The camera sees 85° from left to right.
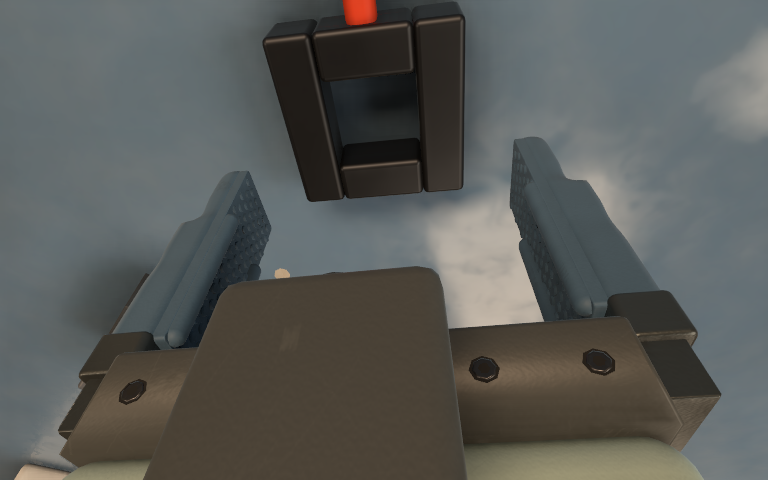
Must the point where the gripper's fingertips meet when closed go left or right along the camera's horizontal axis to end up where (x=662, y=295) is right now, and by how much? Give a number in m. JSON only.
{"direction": "right", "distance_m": 0.056}

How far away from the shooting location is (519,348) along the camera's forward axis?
0.069 meters

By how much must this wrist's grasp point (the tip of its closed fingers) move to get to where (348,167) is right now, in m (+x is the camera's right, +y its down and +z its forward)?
(-0.019, -0.019, 0.068)

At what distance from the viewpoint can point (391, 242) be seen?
0.297 meters

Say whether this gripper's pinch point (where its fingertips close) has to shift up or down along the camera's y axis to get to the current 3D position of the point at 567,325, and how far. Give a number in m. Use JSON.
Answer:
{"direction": "down", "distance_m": 0.035}

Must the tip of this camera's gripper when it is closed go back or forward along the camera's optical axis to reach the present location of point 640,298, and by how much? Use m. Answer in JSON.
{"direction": "back", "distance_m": 0.074}

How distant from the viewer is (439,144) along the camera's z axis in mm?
214

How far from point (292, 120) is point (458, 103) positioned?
8.2cm

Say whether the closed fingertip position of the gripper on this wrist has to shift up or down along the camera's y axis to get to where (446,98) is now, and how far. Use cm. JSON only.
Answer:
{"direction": "up", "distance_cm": 4.7}

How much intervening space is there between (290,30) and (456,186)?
11.3cm

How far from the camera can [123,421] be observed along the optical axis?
69 millimetres

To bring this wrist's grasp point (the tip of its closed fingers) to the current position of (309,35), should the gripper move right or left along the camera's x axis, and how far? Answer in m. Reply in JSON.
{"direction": "left", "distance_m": 0.032}

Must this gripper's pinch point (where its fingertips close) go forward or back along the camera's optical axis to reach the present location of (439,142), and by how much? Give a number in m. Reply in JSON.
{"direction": "forward", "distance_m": 0.056}

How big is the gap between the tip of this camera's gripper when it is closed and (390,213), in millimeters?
123

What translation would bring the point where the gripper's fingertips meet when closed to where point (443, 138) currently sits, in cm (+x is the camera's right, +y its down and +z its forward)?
(3.1, -3.2, 5.5)

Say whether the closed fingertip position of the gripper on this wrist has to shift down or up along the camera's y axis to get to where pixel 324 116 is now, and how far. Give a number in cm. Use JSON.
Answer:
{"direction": "up", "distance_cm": 4.1}

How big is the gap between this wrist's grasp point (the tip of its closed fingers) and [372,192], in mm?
78

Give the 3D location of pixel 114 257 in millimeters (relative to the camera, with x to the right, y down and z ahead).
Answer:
(-202, 13, 312)

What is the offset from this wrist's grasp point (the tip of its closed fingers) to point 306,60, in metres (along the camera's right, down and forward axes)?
(-0.034, -0.061, 0.031)

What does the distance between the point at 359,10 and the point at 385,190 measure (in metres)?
0.090
